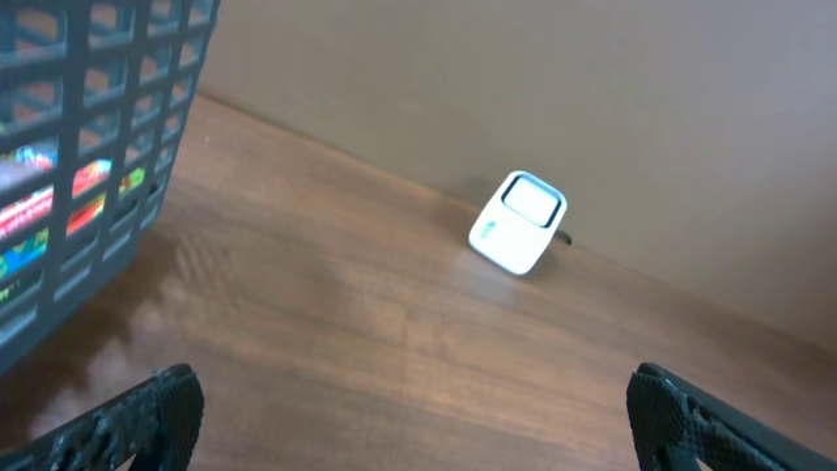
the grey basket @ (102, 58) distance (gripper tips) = 16.6 cm
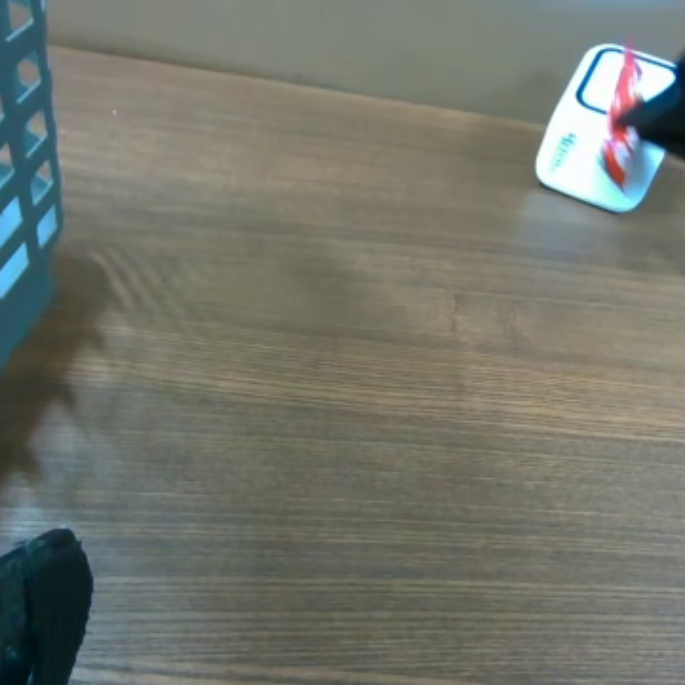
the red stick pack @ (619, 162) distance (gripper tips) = 43.9 cm
